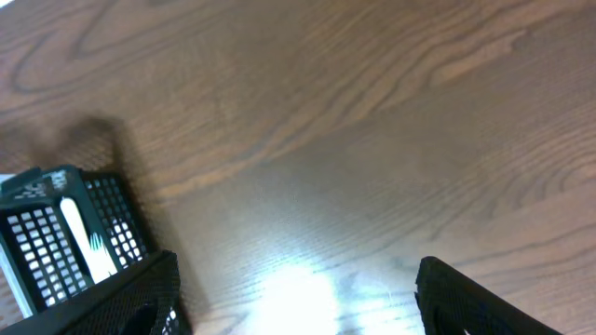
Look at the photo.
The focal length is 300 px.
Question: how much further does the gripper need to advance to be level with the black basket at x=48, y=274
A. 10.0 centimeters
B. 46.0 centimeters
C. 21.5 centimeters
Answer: C

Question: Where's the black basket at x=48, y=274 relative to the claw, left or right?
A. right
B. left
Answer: B

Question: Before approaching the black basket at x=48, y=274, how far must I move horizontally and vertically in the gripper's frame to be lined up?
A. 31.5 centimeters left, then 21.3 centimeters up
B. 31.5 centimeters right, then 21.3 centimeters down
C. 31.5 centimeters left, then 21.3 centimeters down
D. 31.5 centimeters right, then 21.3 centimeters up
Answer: C

